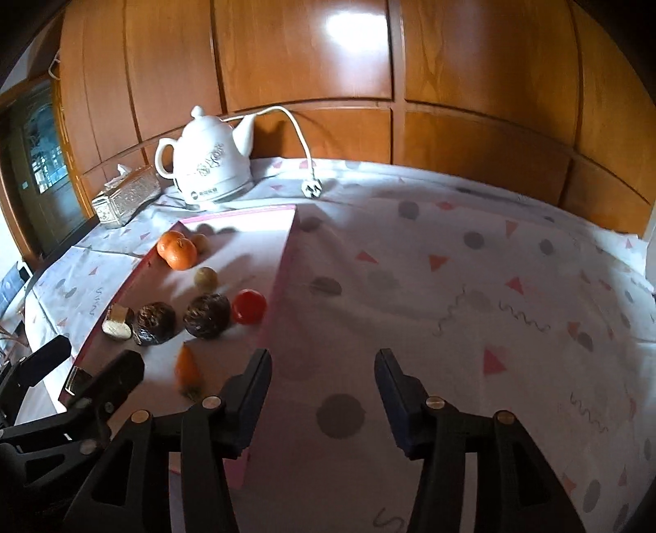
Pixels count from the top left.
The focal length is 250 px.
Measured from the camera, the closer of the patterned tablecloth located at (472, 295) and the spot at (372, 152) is the patterned tablecloth located at (472, 295).
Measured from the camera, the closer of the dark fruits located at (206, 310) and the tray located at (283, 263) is the dark fruits.
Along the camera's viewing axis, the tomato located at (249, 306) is 192 millimetres out.
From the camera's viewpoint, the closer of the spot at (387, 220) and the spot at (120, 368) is the spot at (120, 368).
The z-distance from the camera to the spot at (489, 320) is 197 millimetres.
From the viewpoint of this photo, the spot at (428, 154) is 399 millimetres away.
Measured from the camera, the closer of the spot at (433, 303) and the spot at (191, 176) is the spot at (433, 303).
